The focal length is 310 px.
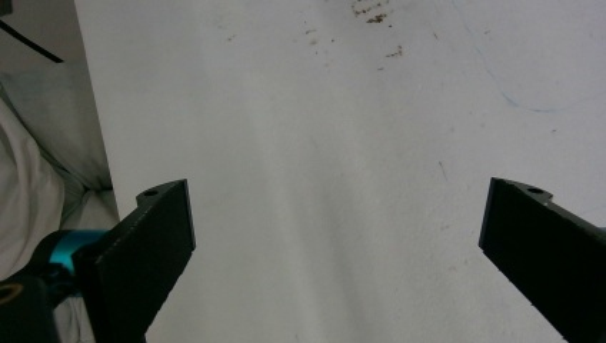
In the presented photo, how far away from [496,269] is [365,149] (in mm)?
120

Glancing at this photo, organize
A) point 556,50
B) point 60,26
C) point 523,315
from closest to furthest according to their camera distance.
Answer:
point 523,315, point 556,50, point 60,26

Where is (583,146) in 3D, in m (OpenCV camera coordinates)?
(0.199, -0.017, 0.218)

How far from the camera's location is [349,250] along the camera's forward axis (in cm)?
21.7

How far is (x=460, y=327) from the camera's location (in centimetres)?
20.3

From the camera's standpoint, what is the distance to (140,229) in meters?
0.070

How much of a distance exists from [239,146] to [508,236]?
0.616 feet

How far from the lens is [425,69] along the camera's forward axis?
0.778ft

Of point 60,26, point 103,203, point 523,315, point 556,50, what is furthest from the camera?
point 60,26

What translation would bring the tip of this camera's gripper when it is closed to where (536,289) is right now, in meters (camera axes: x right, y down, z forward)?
(0.050, 0.023, -0.035)

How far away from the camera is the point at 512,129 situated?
224 millimetres

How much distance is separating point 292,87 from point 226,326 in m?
0.181

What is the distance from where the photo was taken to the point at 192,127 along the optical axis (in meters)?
0.243

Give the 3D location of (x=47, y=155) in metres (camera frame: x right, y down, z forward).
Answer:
(-0.317, -0.020, 0.383)

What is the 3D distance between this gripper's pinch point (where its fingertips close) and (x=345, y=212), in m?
0.114

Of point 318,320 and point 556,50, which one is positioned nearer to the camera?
point 318,320

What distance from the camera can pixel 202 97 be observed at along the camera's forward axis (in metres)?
0.247

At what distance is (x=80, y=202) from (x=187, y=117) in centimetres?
25.8

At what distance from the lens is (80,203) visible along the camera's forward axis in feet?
1.285

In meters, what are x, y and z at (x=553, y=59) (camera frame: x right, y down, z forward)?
(0.188, -0.084, 0.231)

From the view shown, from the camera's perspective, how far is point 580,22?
23.5 cm

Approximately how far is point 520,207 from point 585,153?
0.646ft

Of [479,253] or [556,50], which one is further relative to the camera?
[556,50]

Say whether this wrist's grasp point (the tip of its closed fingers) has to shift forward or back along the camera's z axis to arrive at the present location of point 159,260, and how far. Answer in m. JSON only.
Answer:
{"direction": "back", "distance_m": 0.035}

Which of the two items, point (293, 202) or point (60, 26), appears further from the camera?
point (60, 26)

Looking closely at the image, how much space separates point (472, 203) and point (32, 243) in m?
0.426

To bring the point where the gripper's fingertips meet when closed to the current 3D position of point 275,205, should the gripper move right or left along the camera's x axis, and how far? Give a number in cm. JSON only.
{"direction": "left", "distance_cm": 2.9}
